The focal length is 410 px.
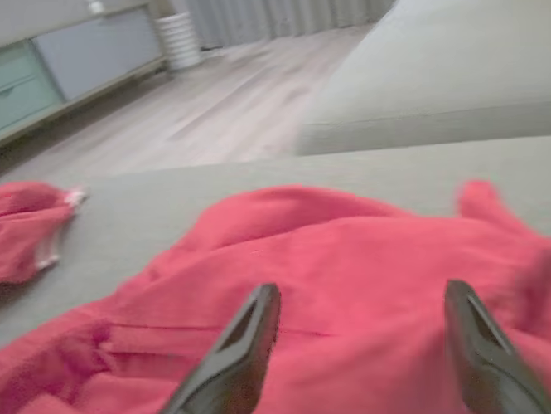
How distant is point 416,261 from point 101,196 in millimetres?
392

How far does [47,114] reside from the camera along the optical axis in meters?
2.341

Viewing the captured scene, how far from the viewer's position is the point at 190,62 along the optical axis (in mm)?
3443

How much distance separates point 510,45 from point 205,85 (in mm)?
2349

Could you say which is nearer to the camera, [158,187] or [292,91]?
[158,187]

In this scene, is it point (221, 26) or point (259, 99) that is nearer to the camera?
point (259, 99)

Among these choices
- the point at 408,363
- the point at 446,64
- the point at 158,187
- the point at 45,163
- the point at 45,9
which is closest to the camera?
the point at 408,363

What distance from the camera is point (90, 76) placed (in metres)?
2.576

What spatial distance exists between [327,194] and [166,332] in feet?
0.312

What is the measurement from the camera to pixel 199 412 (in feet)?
0.228

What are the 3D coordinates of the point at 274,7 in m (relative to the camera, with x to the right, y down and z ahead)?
(0.016, -1.655, 3.719)

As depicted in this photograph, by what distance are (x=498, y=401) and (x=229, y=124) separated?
1942 millimetres

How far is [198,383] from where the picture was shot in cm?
7.7

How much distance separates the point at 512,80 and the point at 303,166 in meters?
0.347

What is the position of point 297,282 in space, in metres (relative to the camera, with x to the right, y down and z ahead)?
(0.009, 0.031, 0.167)

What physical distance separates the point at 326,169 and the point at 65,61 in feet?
8.050

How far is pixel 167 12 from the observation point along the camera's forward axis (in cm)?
344.5

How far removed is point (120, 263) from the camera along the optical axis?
0.309 m

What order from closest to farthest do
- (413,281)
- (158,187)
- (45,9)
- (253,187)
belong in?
(413,281) → (253,187) → (158,187) → (45,9)

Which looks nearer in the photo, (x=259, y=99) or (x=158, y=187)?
(x=158, y=187)

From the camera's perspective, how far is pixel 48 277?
12.73 inches

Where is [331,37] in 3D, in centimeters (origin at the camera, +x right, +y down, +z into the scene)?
(44.0, -128.0, 327.3)

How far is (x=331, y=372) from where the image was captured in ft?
0.364
